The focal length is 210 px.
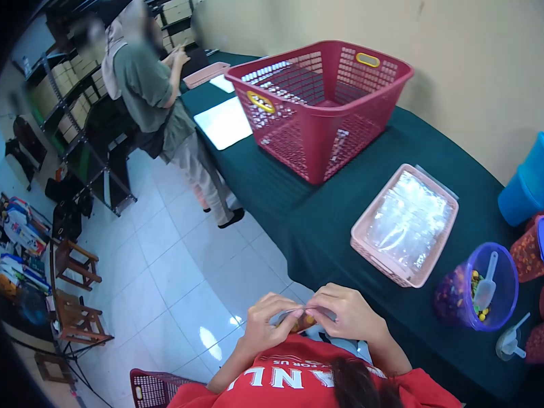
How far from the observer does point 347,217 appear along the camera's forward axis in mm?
546

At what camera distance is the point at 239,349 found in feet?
0.87

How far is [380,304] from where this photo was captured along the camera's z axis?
0.43 meters

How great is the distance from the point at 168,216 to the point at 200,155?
88.3 cm

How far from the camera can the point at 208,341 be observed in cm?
112.8

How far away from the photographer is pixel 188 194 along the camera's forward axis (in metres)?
1.70

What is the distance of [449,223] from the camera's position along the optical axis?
42.4 cm

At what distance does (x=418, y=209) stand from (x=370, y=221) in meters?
0.15

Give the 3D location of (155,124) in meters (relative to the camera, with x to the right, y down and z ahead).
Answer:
(-0.471, -0.304, 0.695)

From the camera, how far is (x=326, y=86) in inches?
32.15

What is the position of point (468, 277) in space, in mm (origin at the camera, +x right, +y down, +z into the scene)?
(386, 156, 258)

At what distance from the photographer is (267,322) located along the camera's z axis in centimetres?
25.6

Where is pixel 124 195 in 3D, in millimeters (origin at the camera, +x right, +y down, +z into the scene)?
(-1481, -73, 1694)

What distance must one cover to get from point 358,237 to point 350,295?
30.5cm

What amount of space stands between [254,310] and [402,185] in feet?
1.67

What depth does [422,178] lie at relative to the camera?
1.663 feet
